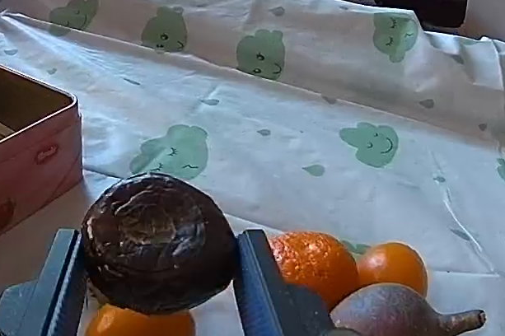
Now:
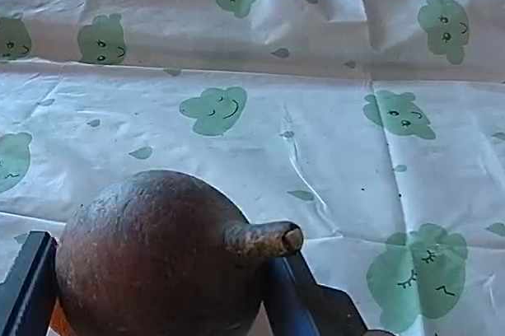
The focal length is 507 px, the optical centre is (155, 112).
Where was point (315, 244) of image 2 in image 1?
[477, 279]
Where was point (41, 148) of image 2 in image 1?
[216, 145]
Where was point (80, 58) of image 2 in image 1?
[237, 66]
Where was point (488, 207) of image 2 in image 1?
out of view
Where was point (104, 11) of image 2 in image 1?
[267, 25]
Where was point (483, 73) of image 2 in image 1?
out of view
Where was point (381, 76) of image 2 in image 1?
out of view
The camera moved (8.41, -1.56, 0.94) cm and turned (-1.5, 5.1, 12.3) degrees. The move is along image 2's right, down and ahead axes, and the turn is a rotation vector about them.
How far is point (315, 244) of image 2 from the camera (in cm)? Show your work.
Same point in image 1: (477, 279)
Lens distortion: too large to triangulate
Depth by eye ≈ 21.6 cm
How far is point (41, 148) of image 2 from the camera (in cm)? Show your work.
Same point in image 1: (216, 145)
Lens distortion: small
Without the rotation = (216, 145) rotated by (1.5, -5.1, -12.3) degrees = (175, 123)
Parallax in x = 175 - 41 = 134 px
Pixels from centre = 175 - 155 = 20 px
Depth = (focal length × move right - pixels from centre × move ahead) / parallax = (507 × 8.41 - 20 × 0.94) / 134 = (4263.87 - 18.8) / 134 = 4245.07 / 134 = 31.7 cm
